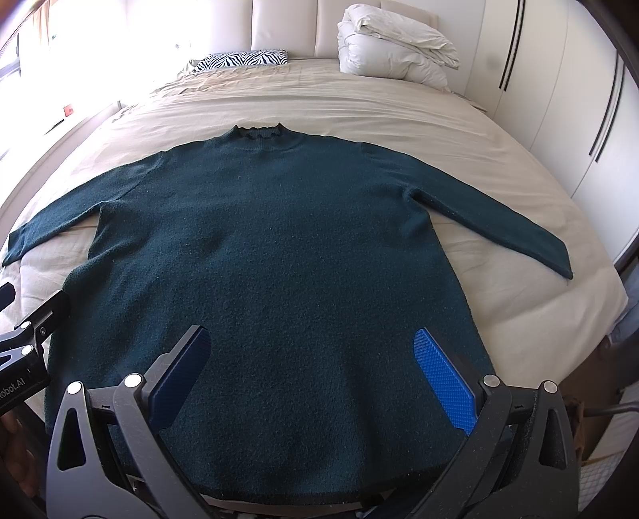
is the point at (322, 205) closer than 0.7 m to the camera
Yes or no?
Yes.
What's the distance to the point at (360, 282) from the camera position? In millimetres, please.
The depth is 237 mm.
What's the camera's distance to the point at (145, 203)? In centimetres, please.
About 28.8 cm from the camera.
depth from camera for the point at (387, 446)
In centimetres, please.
It's roughly 13.7 cm from the lens.
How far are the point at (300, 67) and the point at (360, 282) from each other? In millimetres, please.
They're about 1399 mm apart.
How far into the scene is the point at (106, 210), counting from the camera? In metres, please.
0.264 m, roughly.
